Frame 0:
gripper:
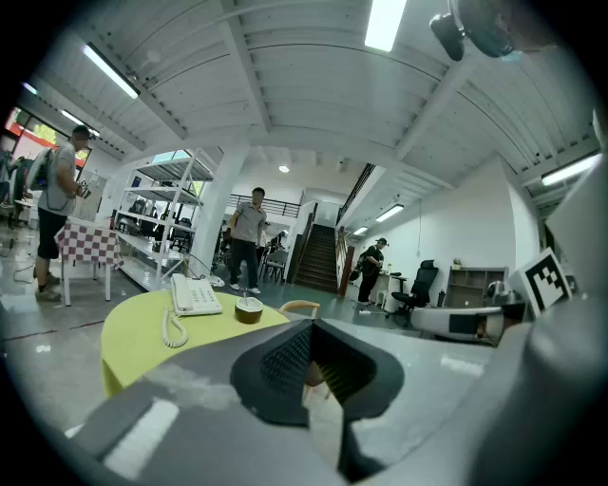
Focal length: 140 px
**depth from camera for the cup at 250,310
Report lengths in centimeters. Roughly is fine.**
The cup at 250,310 sits 43 centimetres from the camera.

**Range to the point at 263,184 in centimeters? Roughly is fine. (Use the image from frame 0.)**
The point at 263,184 is at a depth of 691 centimetres.

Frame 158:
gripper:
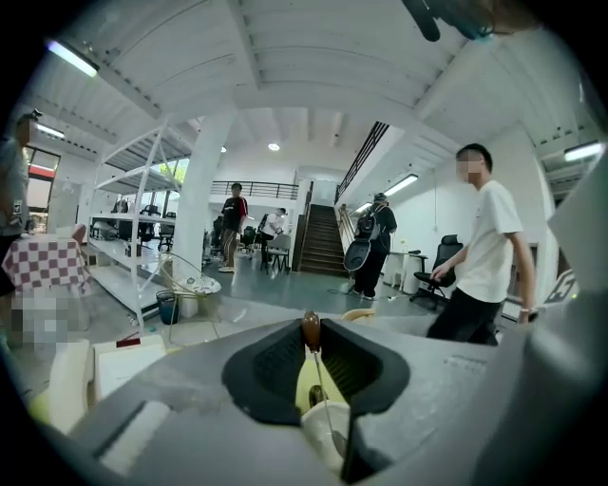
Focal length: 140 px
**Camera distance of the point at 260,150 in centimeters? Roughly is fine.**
From the lens, the point at 260,150 is about 588 centimetres away.

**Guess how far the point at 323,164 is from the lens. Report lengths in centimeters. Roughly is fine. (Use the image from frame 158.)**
The image puts the point at 323,164 at a depth of 597 centimetres.

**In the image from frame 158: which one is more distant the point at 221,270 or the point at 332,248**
Of the point at 221,270 and the point at 332,248, the more remote from the camera is the point at 332,248.

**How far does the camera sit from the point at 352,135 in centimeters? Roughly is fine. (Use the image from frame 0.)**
The point at 352,135 has a depth from the camera of 168 centimetres.

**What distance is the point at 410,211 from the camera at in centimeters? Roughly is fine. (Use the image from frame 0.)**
The z-distance from the camera to the point at 410,211 is 287 centimetres.

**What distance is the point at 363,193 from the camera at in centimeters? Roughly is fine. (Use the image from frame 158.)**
Seen from the camera, the point at 363,193 lies at a depth of 365 centimetres.

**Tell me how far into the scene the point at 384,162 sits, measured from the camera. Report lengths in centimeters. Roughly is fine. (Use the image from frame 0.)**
Looking through the camera, the point at 384,162 is about 176 centimetres away.

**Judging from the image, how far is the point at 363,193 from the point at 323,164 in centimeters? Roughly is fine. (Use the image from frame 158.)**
The vector from the point at 363,193 to the point at 323,164 has a length of 331 centimetres.

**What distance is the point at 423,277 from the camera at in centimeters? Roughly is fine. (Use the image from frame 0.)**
The depth of the point at 423,277 is 198 centimetres.

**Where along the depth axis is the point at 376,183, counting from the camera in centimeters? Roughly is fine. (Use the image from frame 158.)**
The distance from the camera to the point at 376,183 is 307 centimetres.

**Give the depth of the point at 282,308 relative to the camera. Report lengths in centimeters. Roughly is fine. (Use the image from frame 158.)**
Seen from the camera, the point at 282,308 lies at a depth of 133 centimetres.

